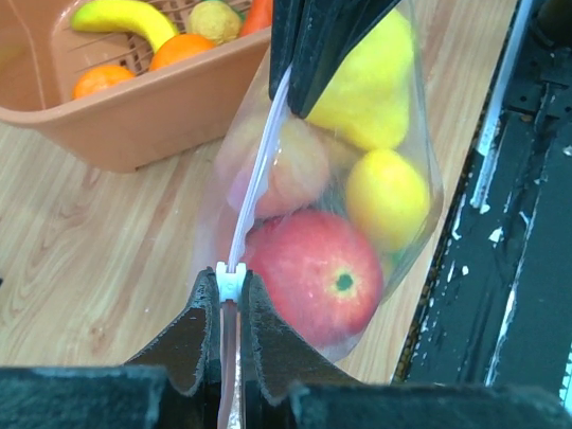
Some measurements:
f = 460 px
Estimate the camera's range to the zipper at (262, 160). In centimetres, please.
It's about 15.4 centimetres away.
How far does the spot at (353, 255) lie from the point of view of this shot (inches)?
It's about 9.1 inches away.
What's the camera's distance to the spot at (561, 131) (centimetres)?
Estimated at 46.3 centimetres.
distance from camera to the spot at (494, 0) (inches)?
20.2 inches from the camera.
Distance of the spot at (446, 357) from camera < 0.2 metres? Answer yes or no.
No.
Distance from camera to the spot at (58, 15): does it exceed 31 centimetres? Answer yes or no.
Yes.
